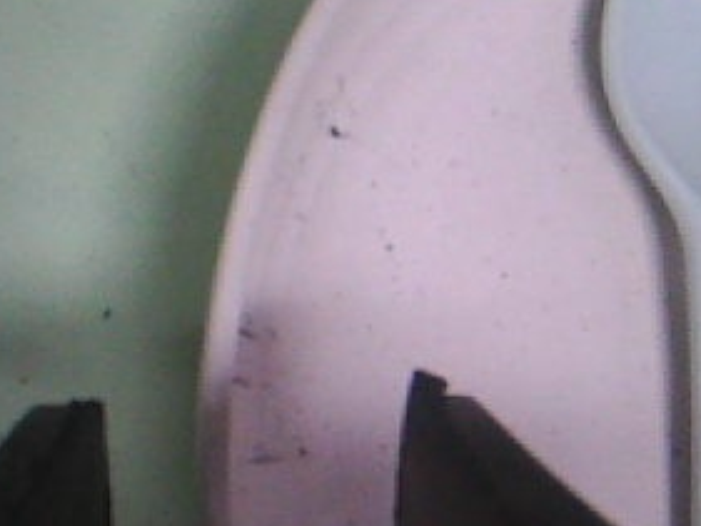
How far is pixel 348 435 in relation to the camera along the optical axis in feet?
0.525

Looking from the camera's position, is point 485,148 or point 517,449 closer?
point 517,449

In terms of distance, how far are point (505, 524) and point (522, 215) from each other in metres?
0.092

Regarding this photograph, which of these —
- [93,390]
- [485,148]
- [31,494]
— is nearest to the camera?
[31,494]

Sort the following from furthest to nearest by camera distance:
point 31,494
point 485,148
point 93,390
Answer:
point 485,148 > point 93,390 > point 31,494

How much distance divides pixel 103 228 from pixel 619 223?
0.268 ft

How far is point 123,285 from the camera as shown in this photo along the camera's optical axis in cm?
15.0

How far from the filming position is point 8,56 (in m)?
0.146

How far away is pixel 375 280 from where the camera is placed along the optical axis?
0.543 ft

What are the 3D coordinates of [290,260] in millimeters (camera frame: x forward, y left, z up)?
(155, 8, 0)

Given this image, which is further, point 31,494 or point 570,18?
point 570,18

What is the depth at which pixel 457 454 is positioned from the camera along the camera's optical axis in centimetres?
10.8

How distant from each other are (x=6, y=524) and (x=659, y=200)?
5.08 inches

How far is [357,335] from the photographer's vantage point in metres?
0.163

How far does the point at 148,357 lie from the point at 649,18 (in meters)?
0.093

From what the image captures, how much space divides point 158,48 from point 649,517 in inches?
3.87

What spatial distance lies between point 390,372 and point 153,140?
44 millimetres

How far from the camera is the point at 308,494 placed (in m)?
0.155

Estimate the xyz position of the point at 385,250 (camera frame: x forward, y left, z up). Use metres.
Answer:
(0.167, -0.005, 0.002)

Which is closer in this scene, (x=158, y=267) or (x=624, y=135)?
(x=158, y=267)

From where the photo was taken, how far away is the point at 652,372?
0.620 ft

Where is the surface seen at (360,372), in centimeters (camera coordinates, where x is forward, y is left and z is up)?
(16.2, -0.1, -1.4)

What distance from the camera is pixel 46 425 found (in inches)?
4.31
